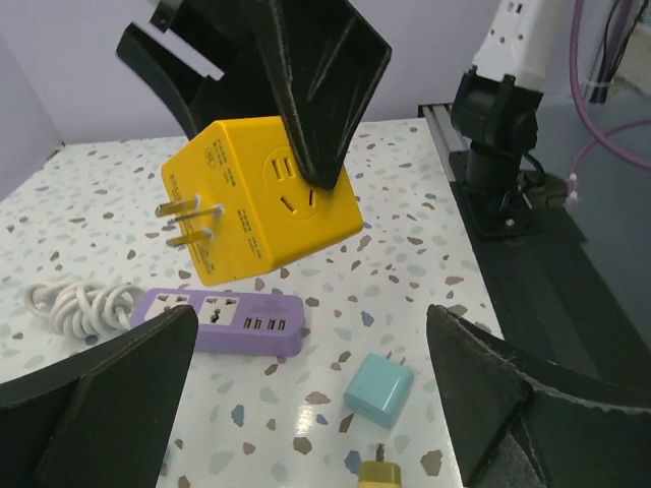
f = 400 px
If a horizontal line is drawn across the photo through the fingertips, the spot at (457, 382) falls below it.
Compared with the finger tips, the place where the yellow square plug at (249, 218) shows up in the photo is higher.
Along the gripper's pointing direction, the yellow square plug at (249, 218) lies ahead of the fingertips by 2.5 centimetres.
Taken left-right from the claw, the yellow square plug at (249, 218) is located 2.2 centimetres left.
